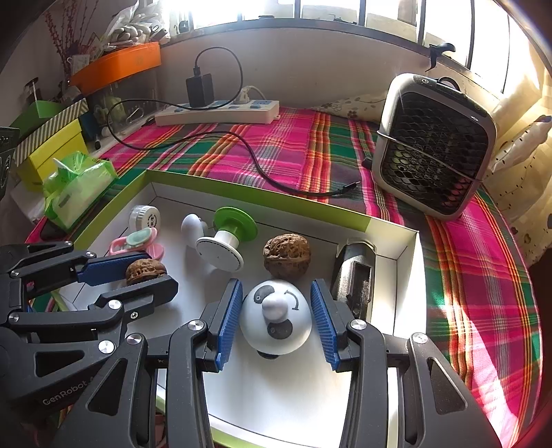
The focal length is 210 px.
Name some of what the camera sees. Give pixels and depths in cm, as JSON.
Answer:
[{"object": "small fan", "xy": [434, 145], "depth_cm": 13.7}, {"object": "white panda-faced dome", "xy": [274, 317], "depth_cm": 10.0}]

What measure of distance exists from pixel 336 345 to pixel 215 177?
19.4 centimetres

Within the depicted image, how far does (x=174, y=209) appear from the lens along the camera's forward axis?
18.3 cm

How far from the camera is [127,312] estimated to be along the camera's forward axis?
0.273 feet

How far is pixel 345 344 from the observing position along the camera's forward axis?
0.071 meters

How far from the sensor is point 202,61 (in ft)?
1.271

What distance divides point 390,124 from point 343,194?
8.5 cm

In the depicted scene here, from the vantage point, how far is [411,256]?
121mm

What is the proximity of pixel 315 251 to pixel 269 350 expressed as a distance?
0.261ft

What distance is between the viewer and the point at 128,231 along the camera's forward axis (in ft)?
0.545

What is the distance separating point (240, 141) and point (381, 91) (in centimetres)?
32.8

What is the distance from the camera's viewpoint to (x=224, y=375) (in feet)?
0.322

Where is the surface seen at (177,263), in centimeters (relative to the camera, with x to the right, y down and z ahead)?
(-7.2, 2.4, 14.7)

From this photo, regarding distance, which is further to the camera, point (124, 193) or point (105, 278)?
point (124, 193)

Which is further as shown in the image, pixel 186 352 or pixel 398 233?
pixel 398 233

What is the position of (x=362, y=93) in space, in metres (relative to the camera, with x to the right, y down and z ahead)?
(0.194, -0.303, 0.365)

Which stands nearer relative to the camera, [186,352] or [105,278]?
[186,352]

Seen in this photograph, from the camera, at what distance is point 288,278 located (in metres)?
0.130
